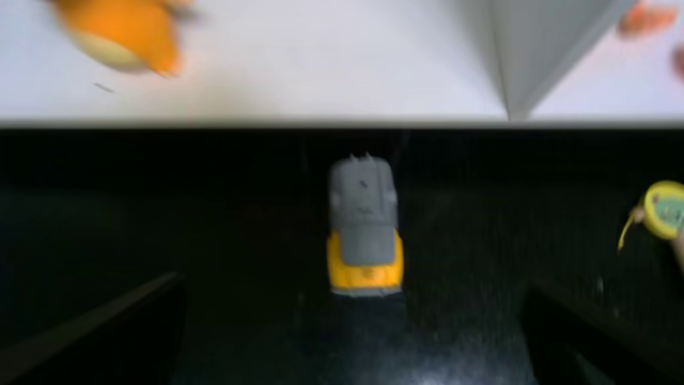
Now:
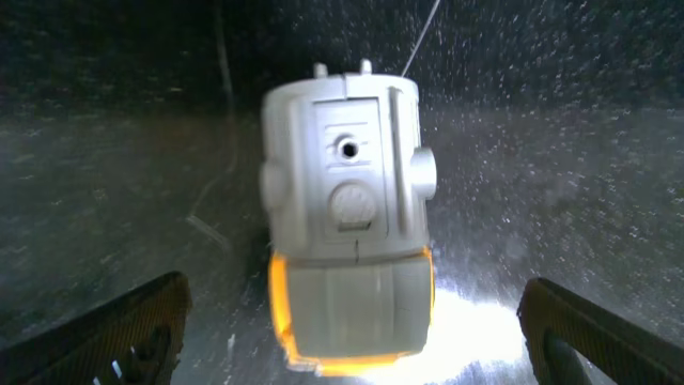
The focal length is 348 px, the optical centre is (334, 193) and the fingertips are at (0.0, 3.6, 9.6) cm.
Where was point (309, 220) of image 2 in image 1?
[349, 209]
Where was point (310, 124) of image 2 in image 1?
[349, 176]
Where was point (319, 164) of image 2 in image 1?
[353, 190]
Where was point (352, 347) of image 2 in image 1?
[365, 255]
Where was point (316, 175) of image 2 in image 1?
[352, 193]
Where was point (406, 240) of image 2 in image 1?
[384, 217]
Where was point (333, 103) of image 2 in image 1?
[357, 169]
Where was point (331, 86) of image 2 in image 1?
[356, 162]
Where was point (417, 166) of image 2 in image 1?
[387, 192]
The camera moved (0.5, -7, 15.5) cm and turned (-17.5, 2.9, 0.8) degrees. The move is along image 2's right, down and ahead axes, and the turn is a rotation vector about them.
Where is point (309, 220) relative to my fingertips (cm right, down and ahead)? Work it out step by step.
Match in image 1: (349, 209)
Lens distortion: small
Corrected for the turn = (349, 209) rotated by (17.5, -2.9, -0.8) degrees = (331, 101)
Parallax in y = 101 − 220 = -119 px
Pixels from centre = 101 − 193 = -92 px
Depth = (focal length × move down − pixels from centre × move ahead) / parallax = (348 × (-7) − (-92) × 15.5) / (-119) = (-2436 − (-1426)) / (-119) = -1010 / (-119) = 8.5 cm
Right of the camera = (x − centre x) × depth / focal length = (309 − 334) × 8.5 / 348 = -0.6 cm
Down from the camera = (y − centre y) × depth / focal length = (220 − 193) × 8.5 / 348 = 0.7 cm
From the fingertips = (right, down, depth) − fingertips = (-0.6, 0.7, 8.5) − (0.0, 3.6, 9.6) = (-0.6, -2.9, -1.1) cm
Is that point where the fingertips would close? no
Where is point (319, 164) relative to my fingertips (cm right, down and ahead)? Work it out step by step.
Match in image 1: (353, 190)
Lens distortion: small
Corrected for the turn = (353, 190) rotated by (17.5, -2.9, -0.8) degrees = (335, 80)
Parallax in y = 80 − 164 = -84 px
Pixels from centre = 80 − 193 = -113 px
Depth = (focal length × move down − pixels from centre × move ahead) / parallax = (348 × (-7) − (-113) × 15.5) / (-84) = (-2436 − (-1751.5)) / (-84) = -684.5 / (-84) = 8.1 cm
Right of the camera = (x − centre x) × depth / focal length = (319 − 334) × 8.1 / 348 = -0.3 cm
Down from the camera = (y − centre y) × depth / focal length = (164 − 193) × 8.1 / 348 = -0.7 cm
From the fingertips = (right, down, depth) − fingertips = (-0.3, -0.7, 8.1) − (0.0, 3.6, 9.6) = (-0.3, -4.3, -1.5) cm
Is that point where the fingertips would close? no
